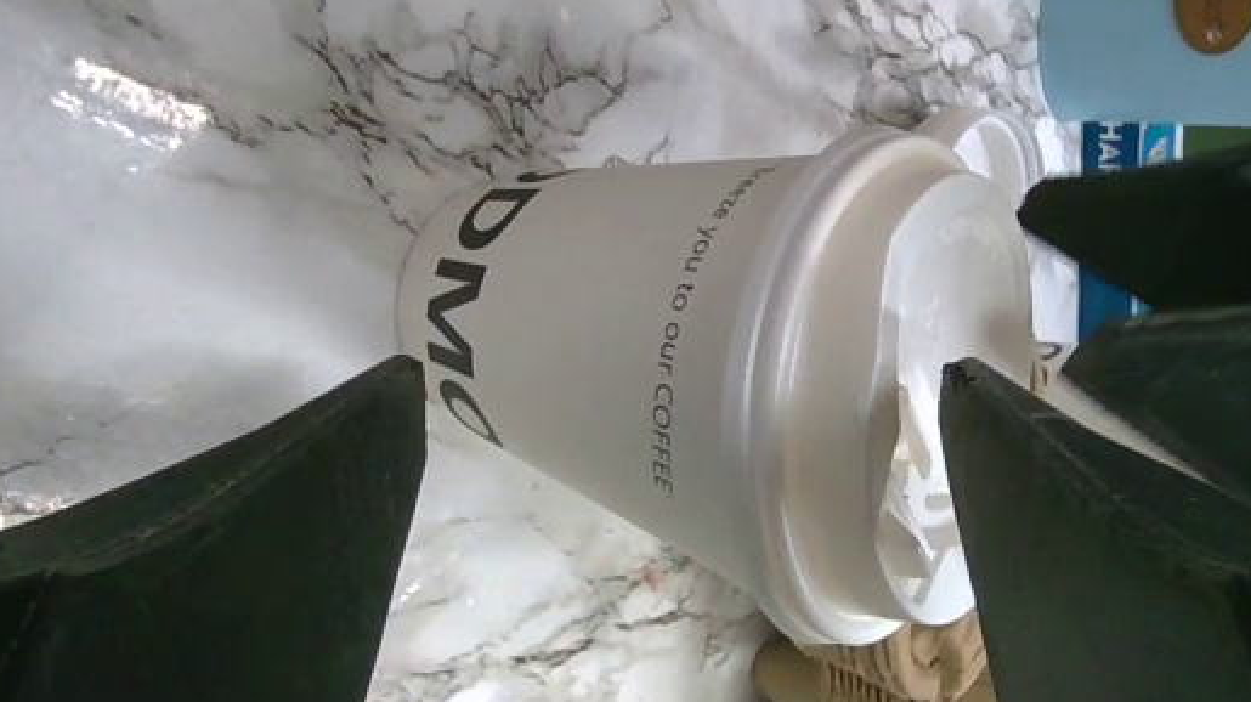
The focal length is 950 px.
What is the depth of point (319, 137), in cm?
19.5
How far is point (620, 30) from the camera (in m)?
0.260
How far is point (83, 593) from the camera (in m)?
0.069
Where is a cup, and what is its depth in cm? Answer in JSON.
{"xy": [708, 343], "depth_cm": 13.7}
